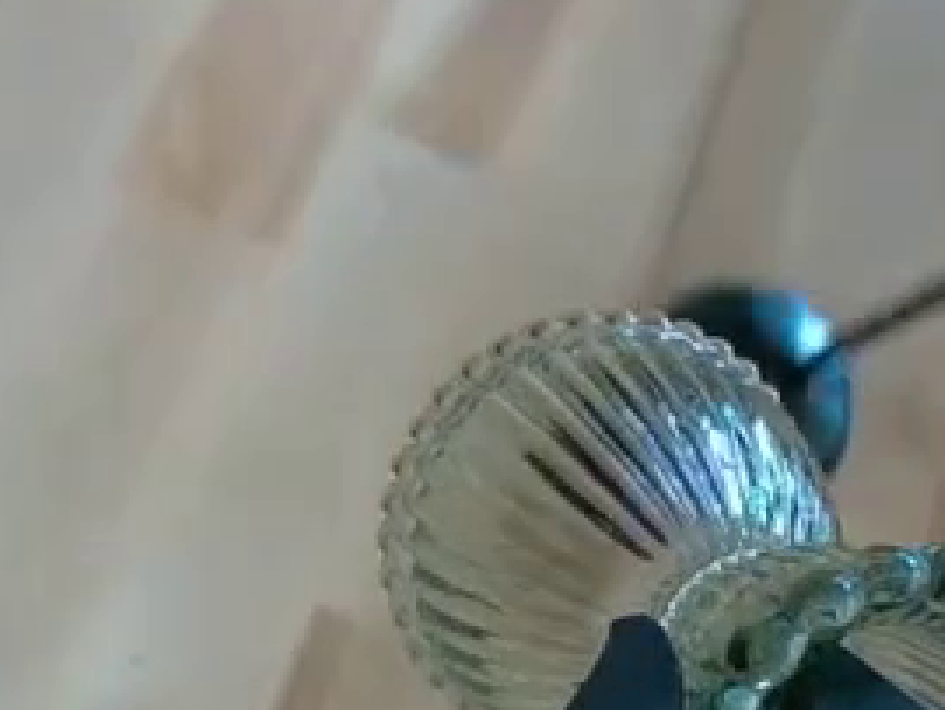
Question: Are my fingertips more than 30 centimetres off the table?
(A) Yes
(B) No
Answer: (B) No

